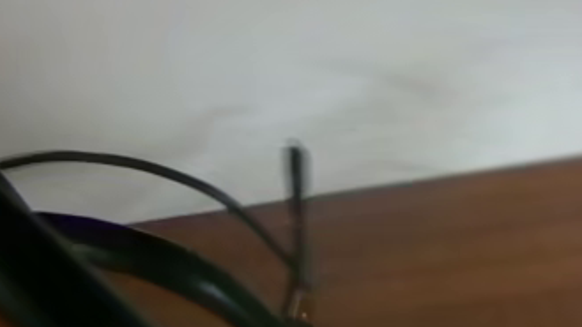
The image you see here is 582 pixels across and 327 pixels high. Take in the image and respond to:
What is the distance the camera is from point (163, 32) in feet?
1.51

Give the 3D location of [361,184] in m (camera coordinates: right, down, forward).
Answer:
(0.082, 0.025, 0.666)

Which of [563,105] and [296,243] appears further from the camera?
[296,243]

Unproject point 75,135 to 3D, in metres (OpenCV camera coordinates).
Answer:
(-0.207, -0.027, 0.555)

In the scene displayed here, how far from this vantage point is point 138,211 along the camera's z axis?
0.68 metres

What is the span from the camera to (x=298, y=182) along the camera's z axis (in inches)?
25.69

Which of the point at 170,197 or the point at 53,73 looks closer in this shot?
the point at 53,73

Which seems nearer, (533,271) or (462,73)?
(462,73)

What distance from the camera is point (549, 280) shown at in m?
0.57

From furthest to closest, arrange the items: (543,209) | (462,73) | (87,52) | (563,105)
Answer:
(543,209) > (563,105) > (462,73) > (87,52)

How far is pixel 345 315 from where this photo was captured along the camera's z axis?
1.926 ft

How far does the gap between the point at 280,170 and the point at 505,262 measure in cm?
25.5

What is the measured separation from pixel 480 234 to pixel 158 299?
1.173ft

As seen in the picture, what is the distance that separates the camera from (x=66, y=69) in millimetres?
485

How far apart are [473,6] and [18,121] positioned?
41.4 centimetres

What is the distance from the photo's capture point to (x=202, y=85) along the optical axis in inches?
20.22

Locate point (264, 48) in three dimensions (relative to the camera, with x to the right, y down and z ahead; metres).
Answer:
(-0.022, -0.096, 0.483)

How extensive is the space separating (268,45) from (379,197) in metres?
0.26

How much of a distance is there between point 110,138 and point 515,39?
1.269ft

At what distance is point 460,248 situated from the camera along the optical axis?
607 millimetres

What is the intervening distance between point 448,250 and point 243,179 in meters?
0.23

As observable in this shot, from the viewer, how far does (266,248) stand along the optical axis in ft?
2.12

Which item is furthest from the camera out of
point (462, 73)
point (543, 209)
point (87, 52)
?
point (543, 209)
